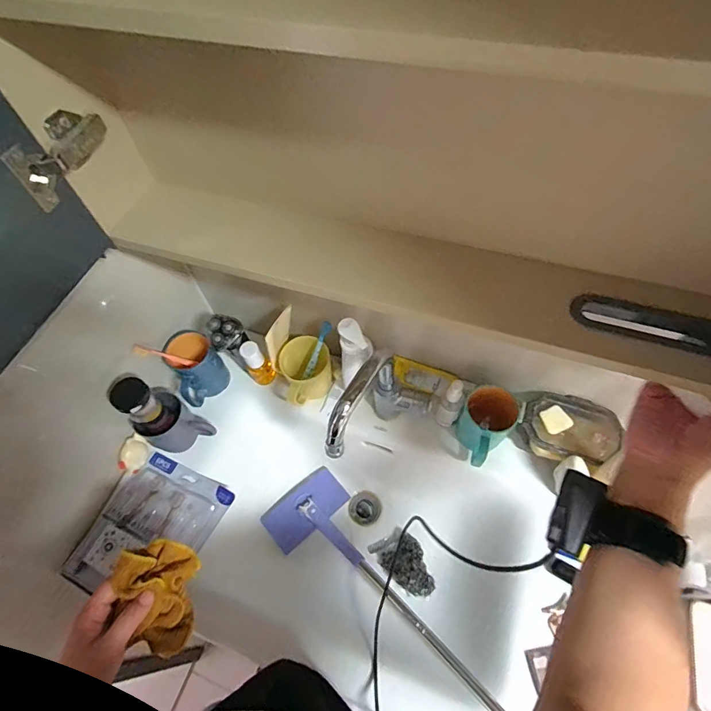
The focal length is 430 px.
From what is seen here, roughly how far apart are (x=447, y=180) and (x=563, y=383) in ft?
1.225

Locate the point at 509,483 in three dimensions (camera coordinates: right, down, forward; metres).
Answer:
(0.262, 0.218, 0.723)

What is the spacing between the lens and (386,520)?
32.44 inches

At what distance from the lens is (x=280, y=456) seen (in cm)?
81.2

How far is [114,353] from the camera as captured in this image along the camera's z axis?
656 mm

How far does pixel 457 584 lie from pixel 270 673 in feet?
1.083

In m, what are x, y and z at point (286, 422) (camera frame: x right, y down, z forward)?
(-0.133, 0.129, 0.816)

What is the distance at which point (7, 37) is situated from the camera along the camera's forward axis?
36.0 centimetres

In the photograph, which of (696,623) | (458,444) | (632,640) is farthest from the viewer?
(696,623)

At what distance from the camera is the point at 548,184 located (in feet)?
1.712

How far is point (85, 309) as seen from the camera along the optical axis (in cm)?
58.7

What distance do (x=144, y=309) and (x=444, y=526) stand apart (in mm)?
635

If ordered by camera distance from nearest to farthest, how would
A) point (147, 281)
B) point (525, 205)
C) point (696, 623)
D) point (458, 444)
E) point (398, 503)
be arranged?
1. point (525, 205)
2. point (147, 281)
3. point (458, 444)
4. point (398, 503)
5. point (696, 623)

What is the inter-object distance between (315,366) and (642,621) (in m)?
0.556

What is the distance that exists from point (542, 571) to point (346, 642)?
309mm

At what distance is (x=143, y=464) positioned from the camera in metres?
0.737

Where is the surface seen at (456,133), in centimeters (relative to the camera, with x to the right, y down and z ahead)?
(12.1, -26.6, 51.0)

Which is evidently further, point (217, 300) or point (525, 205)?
point (217, 300)

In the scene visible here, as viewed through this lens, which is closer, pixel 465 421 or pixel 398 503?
pixel 465 421

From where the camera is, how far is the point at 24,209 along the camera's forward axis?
413 mm

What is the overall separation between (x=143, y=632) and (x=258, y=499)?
0.376 m

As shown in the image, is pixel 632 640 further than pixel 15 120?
No

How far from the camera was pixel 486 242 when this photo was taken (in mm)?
579
